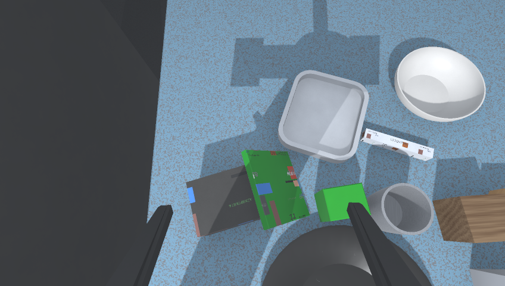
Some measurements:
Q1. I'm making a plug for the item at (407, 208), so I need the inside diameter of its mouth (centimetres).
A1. Roughly 4.0 cm.

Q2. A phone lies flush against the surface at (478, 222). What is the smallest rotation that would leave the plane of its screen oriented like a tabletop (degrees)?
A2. Roughly 0 deg.

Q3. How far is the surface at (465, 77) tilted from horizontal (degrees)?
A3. Roughly 57 deg.

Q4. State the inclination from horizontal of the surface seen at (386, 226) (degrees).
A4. Roughly 89 deg.

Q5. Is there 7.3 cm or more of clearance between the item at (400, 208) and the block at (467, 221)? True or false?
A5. False.

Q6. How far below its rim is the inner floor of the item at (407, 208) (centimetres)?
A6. Roughly 4.5 cm.

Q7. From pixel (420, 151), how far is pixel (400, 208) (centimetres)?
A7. Roughly 6.9 cm.

